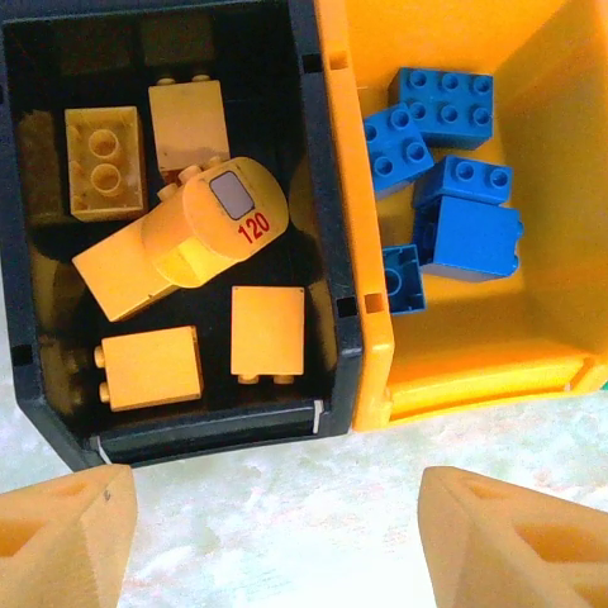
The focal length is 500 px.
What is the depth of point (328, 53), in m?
0.18
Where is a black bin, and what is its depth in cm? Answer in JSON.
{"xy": [12, 253], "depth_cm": 16.7}
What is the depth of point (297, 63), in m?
0.18
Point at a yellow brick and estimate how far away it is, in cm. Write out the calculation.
Pixel: (150, 367)
Edges: (105, 375), (199, 361)
Apparent span = √((199 - 105)² + (375 - 361)²) = 95 px
Physical span ≈ 4.0 cm
Distance from the camera = focal length · physical span / apparent span = 500 · 4.0 / 95 = 21.1 cm
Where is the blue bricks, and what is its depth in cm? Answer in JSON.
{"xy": [443, 108], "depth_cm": 23.8}
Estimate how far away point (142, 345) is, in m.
0.21
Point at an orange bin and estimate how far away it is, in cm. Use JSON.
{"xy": [373, 317], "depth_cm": 17.6}
